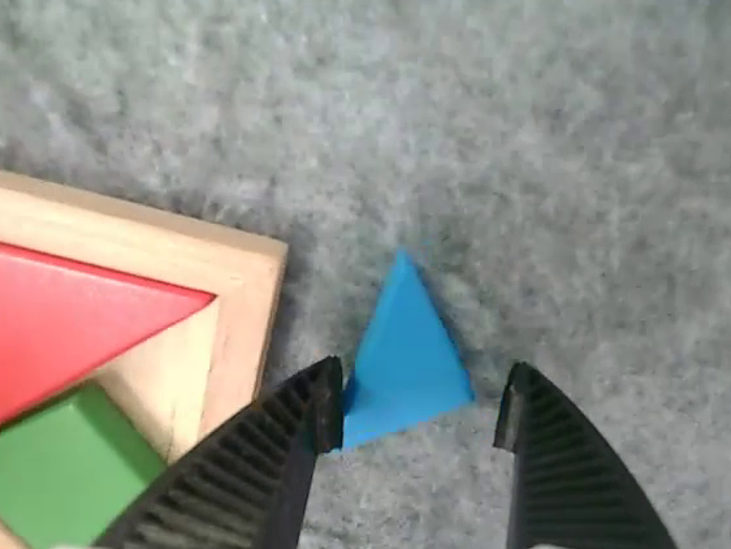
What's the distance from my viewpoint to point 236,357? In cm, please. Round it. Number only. 12
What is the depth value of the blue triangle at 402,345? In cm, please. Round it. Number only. 12
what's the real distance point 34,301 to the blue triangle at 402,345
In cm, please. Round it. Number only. 7
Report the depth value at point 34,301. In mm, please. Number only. 111
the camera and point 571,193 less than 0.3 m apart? yes
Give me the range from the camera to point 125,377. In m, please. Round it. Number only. 0.13
